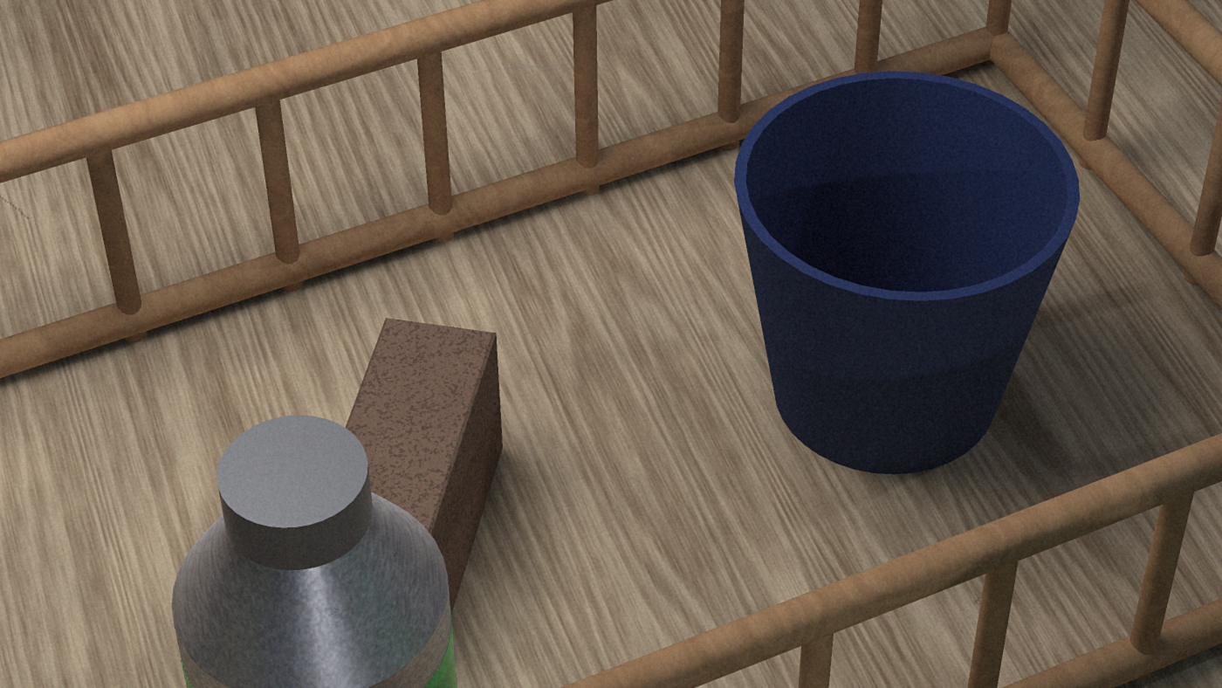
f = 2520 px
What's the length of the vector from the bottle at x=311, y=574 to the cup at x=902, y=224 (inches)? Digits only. 9.6
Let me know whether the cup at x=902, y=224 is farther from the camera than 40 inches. No
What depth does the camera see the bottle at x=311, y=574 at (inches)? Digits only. 19.8
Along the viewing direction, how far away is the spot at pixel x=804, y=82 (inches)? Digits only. 30.6
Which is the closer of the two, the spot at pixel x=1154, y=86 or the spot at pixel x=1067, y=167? spot at pixel x=1067, y=167
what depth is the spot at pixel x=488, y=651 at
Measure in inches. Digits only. 24.6
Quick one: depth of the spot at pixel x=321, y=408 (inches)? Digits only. 26.9
